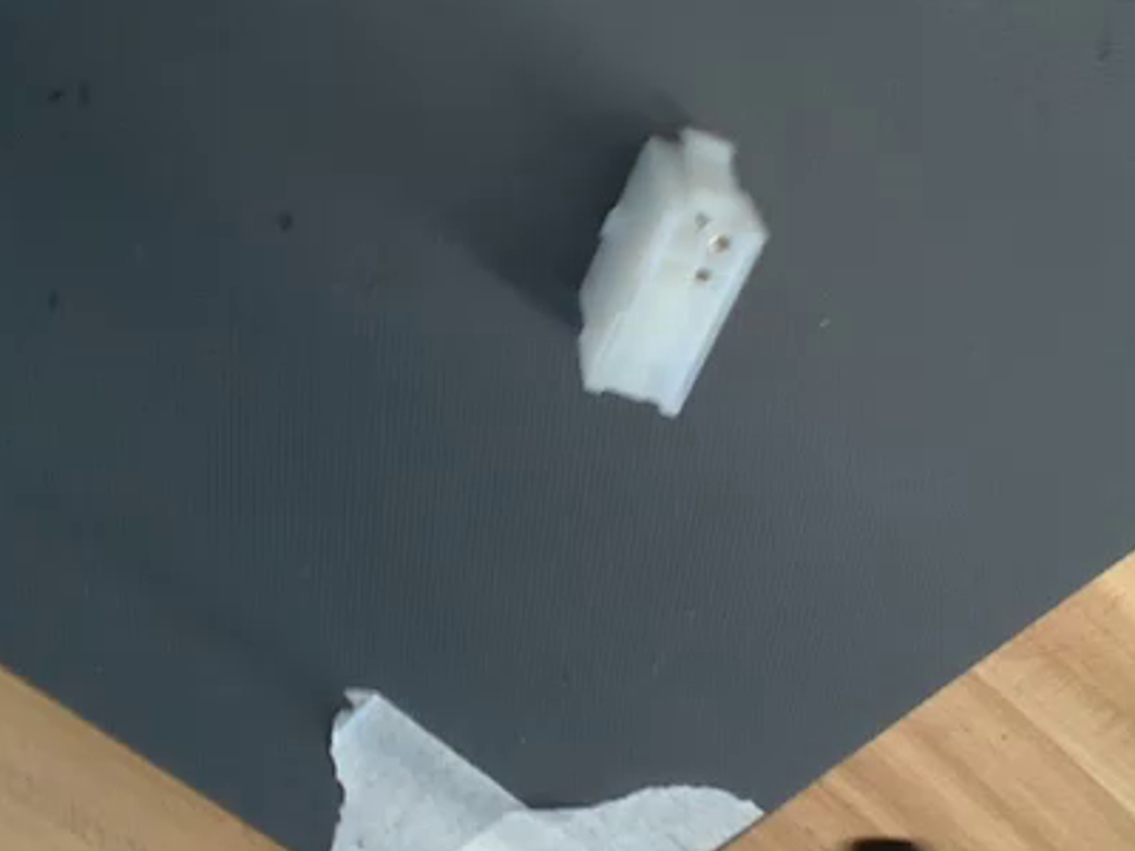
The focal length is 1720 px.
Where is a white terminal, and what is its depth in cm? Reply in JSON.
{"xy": [679, 248], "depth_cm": 19.7}
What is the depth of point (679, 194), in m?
0.197
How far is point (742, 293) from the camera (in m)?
0.221
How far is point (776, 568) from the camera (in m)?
0.245
